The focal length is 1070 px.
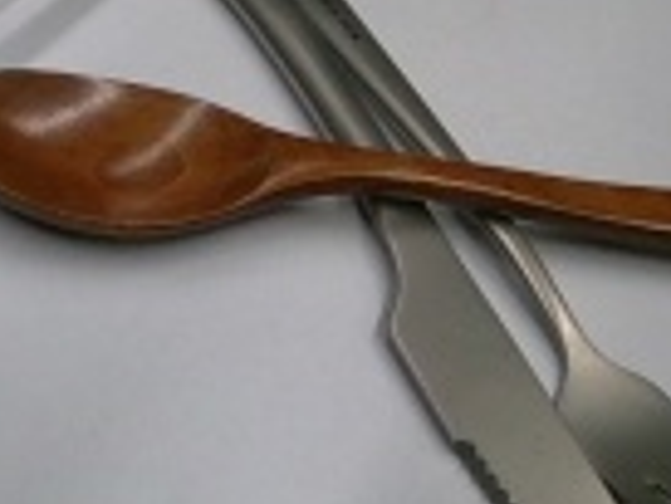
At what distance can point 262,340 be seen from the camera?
0.193m

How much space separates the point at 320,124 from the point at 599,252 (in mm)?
63

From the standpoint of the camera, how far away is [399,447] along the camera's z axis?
18.3cm

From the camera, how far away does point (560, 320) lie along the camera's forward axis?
20.6 centimetres

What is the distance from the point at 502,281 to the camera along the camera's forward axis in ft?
0.701

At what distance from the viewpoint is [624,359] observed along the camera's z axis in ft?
0.682

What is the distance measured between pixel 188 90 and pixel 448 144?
0.190 feet

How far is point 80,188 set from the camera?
0.636 feet

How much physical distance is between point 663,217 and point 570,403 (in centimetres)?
4.7

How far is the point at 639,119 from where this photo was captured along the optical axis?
0.260 meters

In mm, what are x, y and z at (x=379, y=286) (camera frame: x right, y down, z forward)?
(7, 7, 207)

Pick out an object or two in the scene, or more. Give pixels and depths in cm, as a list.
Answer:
- fork (565,359): 20.1 cm
- wooden spoon (271,168): 20.6 cm
- knife (492,384): 19.2 cm

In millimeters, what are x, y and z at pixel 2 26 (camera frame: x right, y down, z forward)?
(-78, -53, 239)

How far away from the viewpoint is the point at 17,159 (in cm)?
19.2
